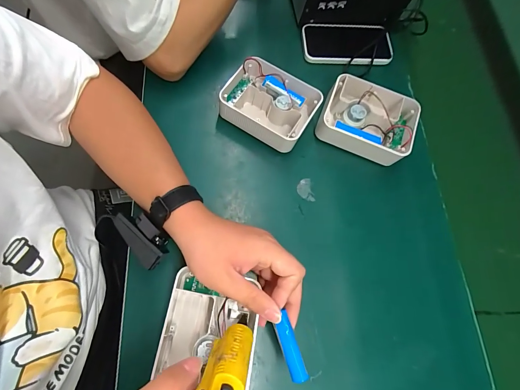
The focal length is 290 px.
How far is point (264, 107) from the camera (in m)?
0.401
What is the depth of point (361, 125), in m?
0.401
